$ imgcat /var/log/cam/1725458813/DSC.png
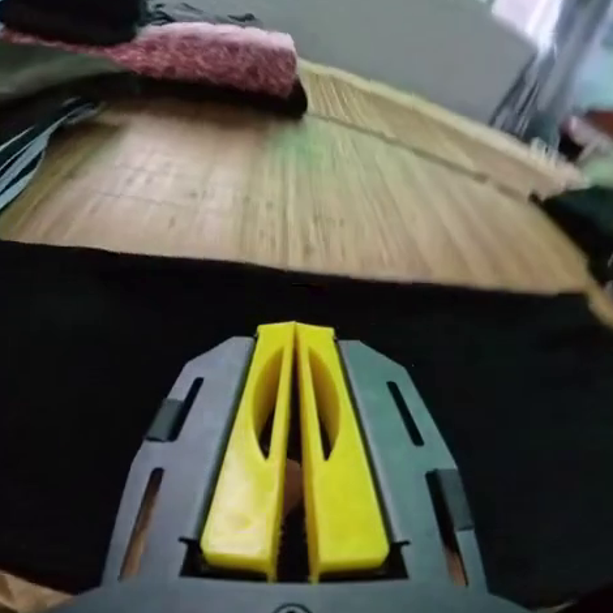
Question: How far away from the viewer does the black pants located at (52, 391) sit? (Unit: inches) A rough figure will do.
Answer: 8 in

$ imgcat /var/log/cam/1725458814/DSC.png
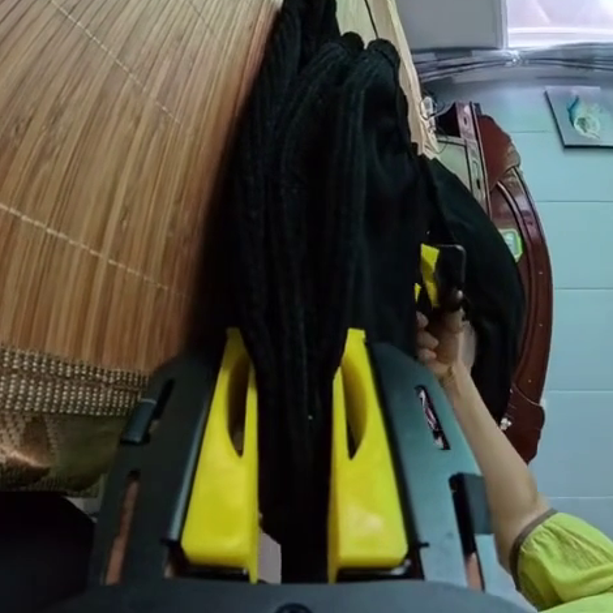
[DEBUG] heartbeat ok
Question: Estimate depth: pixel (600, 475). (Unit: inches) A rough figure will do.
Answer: 64 in

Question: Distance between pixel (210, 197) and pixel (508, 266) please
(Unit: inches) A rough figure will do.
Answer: 50 in

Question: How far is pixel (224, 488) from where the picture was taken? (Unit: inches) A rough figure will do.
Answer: 3 in

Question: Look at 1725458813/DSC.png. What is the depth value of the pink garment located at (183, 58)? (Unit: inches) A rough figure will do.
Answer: 24 in

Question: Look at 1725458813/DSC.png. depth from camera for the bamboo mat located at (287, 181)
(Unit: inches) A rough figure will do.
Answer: 20 in

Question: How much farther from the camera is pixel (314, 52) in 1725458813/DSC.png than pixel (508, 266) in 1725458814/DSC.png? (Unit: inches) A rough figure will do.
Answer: 35 in

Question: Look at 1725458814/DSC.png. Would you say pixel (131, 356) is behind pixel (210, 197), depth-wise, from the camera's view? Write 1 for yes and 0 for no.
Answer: 0

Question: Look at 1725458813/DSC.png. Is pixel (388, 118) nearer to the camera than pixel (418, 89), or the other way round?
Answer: pixel (388, 118)

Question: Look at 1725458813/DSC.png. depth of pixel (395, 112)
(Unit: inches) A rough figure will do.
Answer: 46 in

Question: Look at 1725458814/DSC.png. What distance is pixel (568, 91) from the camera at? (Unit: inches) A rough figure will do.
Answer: 90 in

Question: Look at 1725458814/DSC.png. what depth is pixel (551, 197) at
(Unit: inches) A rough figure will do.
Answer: 86 in

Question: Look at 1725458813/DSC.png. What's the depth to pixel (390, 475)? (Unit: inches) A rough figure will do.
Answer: 3 in

